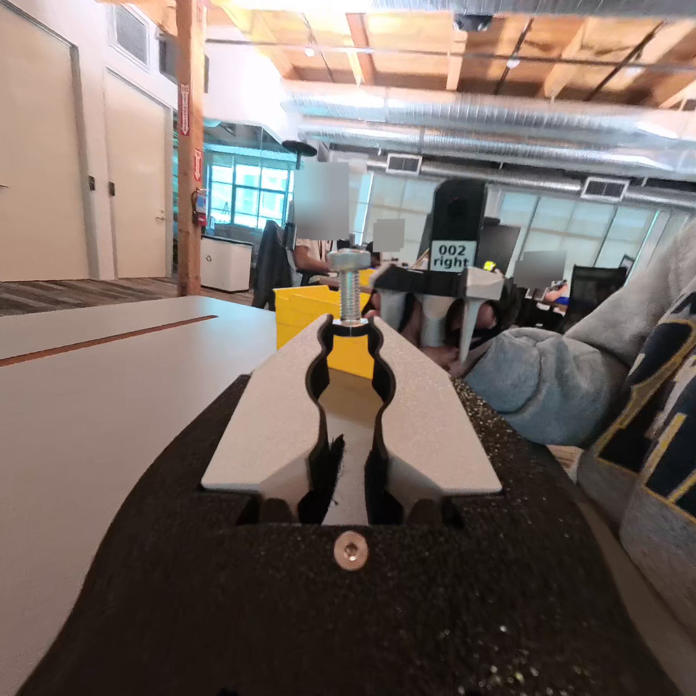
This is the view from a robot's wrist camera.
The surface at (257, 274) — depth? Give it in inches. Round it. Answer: Around 84 inches.
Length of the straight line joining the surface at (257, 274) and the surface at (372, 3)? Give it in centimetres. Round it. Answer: roughly 225 centimetres
